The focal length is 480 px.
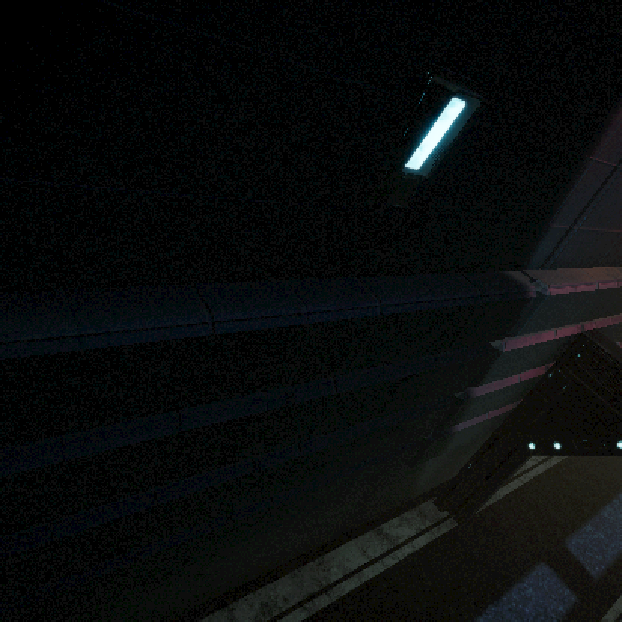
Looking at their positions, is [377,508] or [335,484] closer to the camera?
[335,484]

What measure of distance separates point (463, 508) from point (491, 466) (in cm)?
129

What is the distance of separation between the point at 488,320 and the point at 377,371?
146cm

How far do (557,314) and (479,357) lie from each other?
1481 mm

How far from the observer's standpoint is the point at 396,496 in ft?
30.3

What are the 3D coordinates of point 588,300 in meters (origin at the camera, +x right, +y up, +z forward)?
(3.97, 0.15, 6.80)

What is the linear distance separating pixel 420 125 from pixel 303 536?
6731 mm

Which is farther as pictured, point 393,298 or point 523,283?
point 523,283

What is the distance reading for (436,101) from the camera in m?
2.81

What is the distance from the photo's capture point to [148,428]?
3.35 m

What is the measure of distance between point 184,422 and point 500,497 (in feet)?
32.9

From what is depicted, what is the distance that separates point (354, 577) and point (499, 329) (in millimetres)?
5413

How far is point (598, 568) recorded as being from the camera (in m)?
10.6

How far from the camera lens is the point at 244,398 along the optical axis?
12.6 ft

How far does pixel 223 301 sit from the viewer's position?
10.3 feet

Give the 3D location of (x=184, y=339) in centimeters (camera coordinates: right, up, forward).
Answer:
(-75, -17, 287)

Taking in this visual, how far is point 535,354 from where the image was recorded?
717cm

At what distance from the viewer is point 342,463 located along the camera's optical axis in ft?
18.8

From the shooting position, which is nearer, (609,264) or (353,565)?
(609,264)

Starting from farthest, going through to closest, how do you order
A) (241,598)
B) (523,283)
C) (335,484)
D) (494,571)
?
(494,571)
(241,598)
(335,484)
(523,283)

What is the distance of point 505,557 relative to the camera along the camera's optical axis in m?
9.87

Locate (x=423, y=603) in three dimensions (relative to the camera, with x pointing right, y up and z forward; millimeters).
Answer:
(1998, -5158, 8459)

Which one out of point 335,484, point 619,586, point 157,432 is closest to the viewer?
point 157,432
